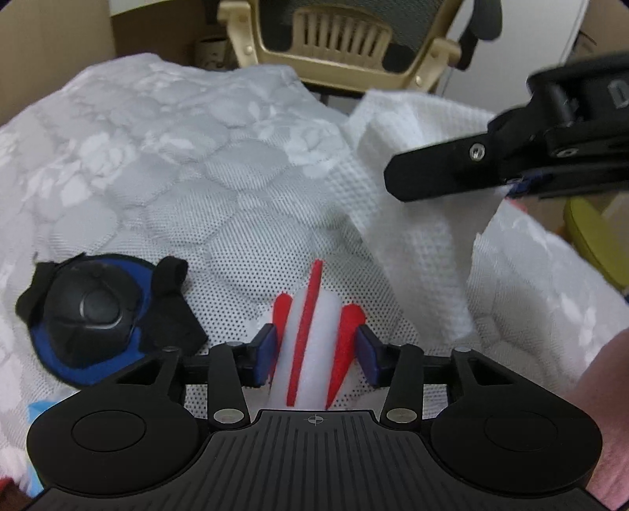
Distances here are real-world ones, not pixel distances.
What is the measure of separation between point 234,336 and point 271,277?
0.156 ft

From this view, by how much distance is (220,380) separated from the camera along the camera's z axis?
0.077 meters

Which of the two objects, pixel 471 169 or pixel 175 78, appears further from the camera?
pixel 175 78

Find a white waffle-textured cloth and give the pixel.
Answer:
[417, 236]

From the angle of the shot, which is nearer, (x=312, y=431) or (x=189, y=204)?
(x=312, y=431)

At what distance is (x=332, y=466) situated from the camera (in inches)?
1.83

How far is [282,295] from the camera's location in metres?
0.175

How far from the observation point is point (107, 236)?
0.192 m

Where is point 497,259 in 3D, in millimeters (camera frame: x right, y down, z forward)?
(166, -1, 232)

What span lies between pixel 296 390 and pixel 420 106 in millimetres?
136

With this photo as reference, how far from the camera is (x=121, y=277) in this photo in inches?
6.19

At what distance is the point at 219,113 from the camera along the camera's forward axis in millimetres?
288

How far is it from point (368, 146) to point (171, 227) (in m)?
0.160

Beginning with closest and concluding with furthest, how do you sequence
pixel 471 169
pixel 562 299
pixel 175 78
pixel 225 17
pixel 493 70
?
1. pixel 471 169
2. pixel 562 299
3. pixel 175 78
4. pixel 225 17
5. pixel 493 70

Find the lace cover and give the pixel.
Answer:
(157, 157)

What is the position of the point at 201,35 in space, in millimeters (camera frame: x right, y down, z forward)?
(-604, -1198, 1144)

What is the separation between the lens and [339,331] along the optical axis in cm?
14.7

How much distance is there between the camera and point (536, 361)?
0.584 feet

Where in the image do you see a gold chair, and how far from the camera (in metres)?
(342, 39), 0.453 metres

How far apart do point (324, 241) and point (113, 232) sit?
0.170m
